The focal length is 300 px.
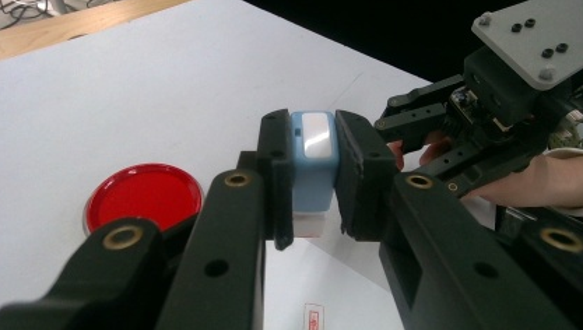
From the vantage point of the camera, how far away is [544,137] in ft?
0.580

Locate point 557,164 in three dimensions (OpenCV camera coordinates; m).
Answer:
(0.207, -0.001, 0.234)

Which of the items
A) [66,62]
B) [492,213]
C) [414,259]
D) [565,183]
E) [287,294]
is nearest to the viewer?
[414,259]

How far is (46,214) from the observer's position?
0.688 ft

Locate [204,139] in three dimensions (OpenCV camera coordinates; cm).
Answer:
(-8.2, -2.4, 28.7)

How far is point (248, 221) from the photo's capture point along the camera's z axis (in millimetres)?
64

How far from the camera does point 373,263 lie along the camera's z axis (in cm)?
23.3

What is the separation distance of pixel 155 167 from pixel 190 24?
28.1 cm

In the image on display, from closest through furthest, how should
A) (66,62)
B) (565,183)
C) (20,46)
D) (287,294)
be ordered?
(287,294), (565,183), (66,62), (20,46)

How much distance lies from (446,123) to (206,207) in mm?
194

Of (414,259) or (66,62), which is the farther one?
(66,62)

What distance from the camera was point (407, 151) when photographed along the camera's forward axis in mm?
245

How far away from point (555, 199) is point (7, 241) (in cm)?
39.3

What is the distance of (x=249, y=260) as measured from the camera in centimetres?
5.4

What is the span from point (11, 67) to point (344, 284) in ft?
1.224

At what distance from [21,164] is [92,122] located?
0.063m

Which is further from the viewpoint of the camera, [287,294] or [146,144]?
[146,144]

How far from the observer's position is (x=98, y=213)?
8.00 inches

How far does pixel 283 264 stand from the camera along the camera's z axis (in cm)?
21.9

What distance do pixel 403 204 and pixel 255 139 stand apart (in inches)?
9.40

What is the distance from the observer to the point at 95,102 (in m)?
0.291

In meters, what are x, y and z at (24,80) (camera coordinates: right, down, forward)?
(-0.258, -0.082, 0.291)

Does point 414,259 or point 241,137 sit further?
point 241,137
